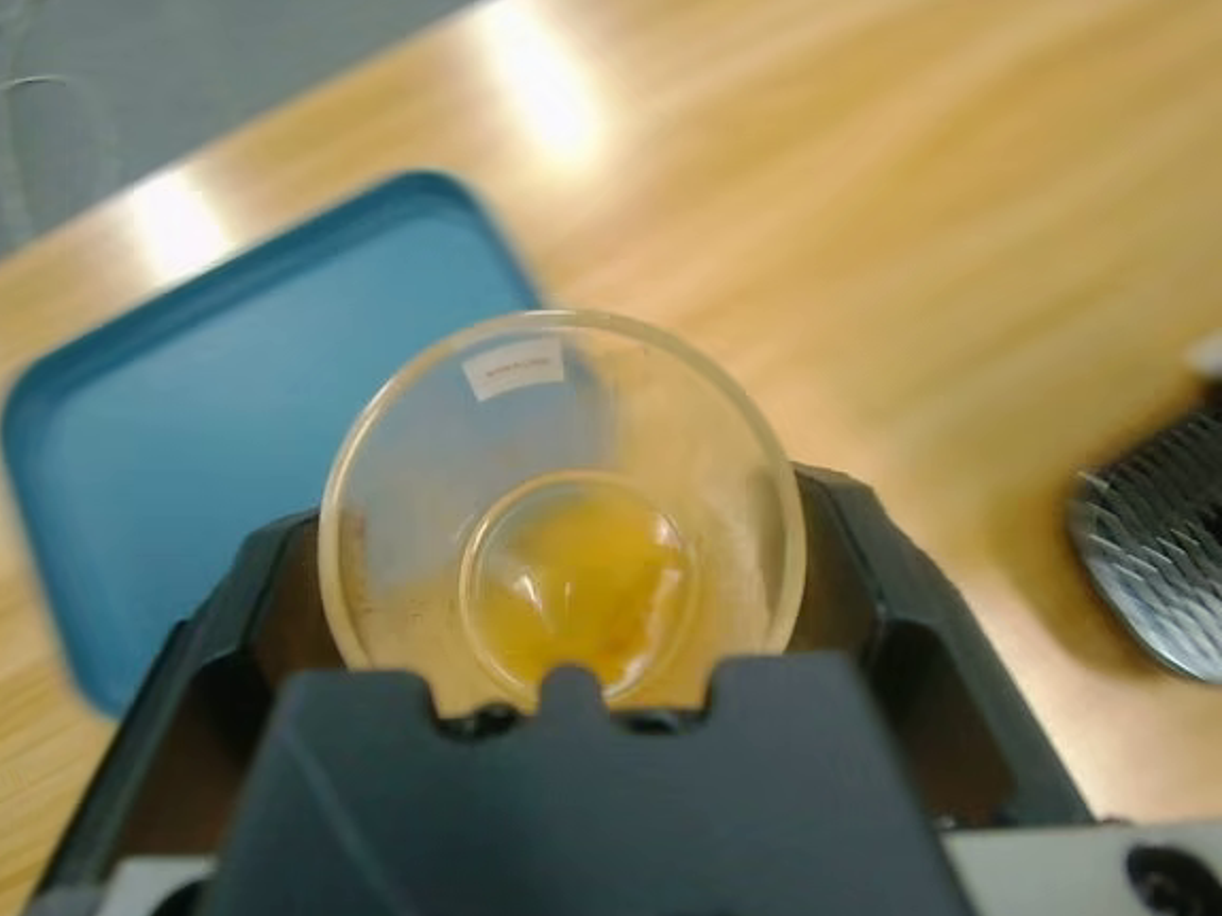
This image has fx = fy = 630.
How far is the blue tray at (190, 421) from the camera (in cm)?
26.3
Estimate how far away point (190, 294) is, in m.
0.273
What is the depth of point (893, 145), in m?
0.269
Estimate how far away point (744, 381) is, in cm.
25.4
